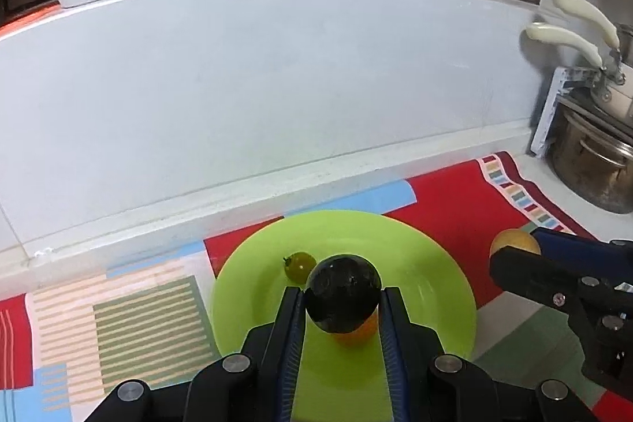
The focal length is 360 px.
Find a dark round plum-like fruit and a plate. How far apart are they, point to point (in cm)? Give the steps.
Dark round plum-like fruit: at (344, 302), depth ≈ 11.1 cm
Plate: at (339, 391), depth ≈ 22.4 cm
Difference in the image plane ≈ 9.8 cm
Depth difference = 22.4 - 11.1 = 11.3 cm
Distance = sqrt(difference in the image plane^2 + depth difference^2) = sqrt(9.8^2 + 11.3^2) = 15.0 cm
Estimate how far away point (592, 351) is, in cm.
7.9
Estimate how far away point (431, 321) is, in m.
0.274
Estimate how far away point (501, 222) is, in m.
0.394
